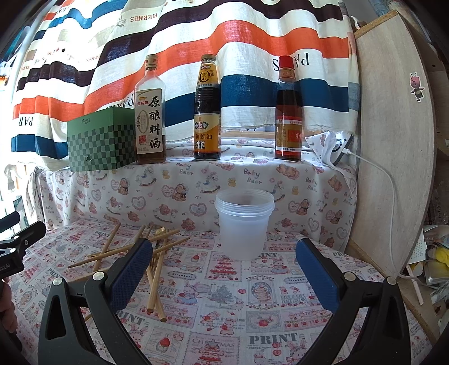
1. depth check: the green checkered box at pixel [100, 138] vs the plastic cup at pixel [245, 210], which is farther
The green checkered box is more distant.
2. Give your best guess for how wide the plastic cup at pixel [245, 210] is. Give it in m.
I'd put it at 0.076 m.
